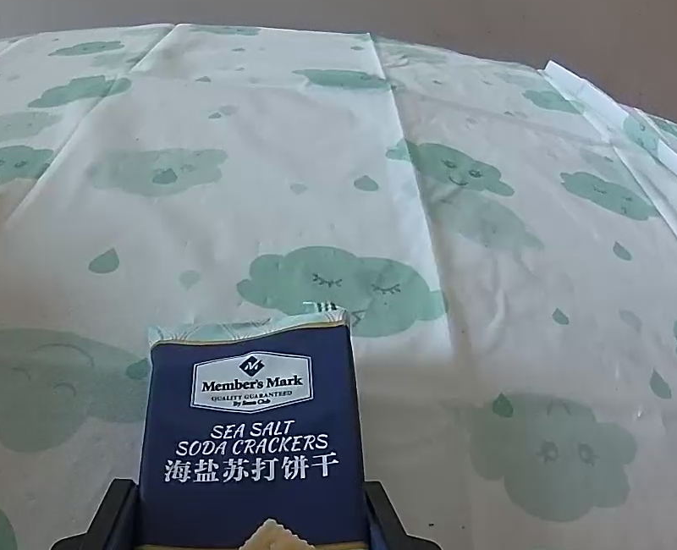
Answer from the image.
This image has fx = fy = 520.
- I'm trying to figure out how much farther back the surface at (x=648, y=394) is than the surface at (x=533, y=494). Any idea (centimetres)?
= 3.7
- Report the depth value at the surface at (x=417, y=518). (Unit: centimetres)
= 12.3
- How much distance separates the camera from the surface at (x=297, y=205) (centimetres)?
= 22.0
